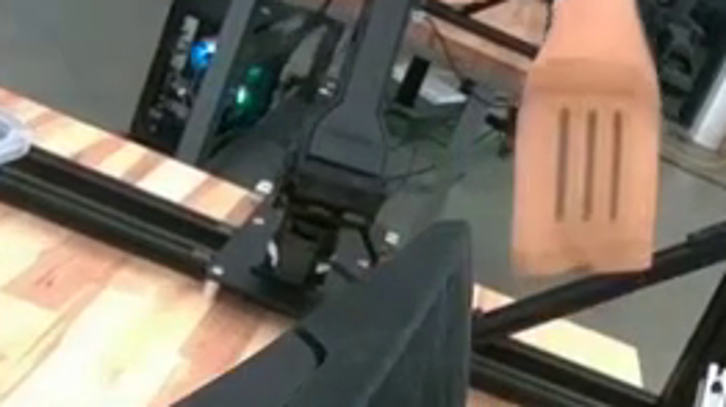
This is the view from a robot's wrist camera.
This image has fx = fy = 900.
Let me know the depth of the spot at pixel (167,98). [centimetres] 276.4
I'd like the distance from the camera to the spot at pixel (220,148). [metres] 2.613
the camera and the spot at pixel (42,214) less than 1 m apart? Yes.
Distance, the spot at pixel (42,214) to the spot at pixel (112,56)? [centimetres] 275.0
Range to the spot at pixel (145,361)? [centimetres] 71.3
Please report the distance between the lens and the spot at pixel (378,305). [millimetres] 83
